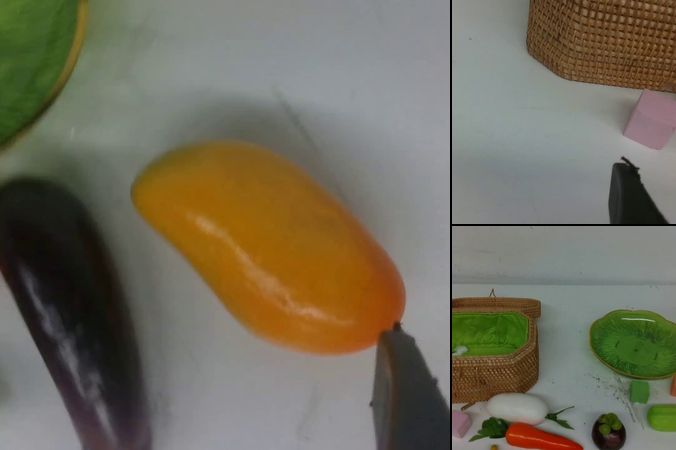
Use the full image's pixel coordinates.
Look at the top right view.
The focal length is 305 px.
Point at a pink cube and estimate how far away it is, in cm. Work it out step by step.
Pixel: (652, 118)
Opposite edges: (642, 144), (665, 96)
Size in the image = √((665 − 642)² + (144 − 96)²) = 53 px
Real size ≈ 4.6 cm
Depth = focal length × real size ÷ size in the image = 305 × 4.6 ÷ 53 = 26.5 cm
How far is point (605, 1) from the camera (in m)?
0.26
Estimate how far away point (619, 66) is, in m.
0.30
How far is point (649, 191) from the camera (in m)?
0.23
